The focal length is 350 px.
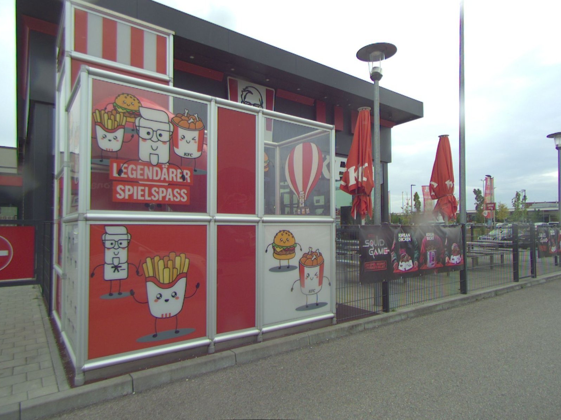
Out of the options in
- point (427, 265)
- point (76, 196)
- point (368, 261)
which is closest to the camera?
point (76, 196)

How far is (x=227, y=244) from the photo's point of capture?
3.66 m

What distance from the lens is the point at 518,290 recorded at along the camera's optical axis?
7.19m

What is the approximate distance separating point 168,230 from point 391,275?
3635 millimetres

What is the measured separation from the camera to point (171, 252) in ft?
10.7

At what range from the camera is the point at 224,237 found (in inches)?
143

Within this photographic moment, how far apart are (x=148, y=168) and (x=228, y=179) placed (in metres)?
0.87

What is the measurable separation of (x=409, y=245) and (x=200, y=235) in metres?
3.67

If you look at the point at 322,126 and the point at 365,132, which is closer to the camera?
the point at 322,126

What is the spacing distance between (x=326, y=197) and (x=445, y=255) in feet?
9.93

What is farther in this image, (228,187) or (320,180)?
(320,180)

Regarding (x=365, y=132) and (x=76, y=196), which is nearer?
(x=76, y=196)

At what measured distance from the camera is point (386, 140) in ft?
54.3

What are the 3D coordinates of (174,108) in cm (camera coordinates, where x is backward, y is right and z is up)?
(-336, -105, 96)

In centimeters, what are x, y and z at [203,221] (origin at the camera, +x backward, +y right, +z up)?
(-347, -79, -11)

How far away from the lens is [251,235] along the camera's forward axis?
3864 mm

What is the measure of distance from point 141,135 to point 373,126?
3.82 meters

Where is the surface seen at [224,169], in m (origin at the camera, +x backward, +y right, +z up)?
(-3.69, -0.61, 0.42)

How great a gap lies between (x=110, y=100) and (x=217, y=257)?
1.76 m

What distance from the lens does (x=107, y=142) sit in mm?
2953

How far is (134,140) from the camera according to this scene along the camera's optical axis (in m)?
3.09

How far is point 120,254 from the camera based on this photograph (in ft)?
9.75

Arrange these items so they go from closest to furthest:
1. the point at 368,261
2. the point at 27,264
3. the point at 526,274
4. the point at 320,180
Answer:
the point at 27,264 < the point at 320,180 < the point at 368,261 < the point at 526,274
